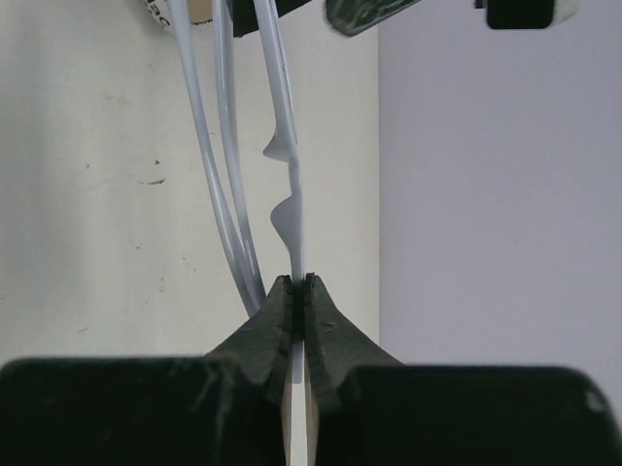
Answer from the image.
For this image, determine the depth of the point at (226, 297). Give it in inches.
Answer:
16.1 inches
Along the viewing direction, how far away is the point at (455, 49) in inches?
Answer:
25.9 inches
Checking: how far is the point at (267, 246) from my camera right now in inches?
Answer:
18.2 inches
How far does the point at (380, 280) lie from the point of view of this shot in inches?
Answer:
28.3 inches
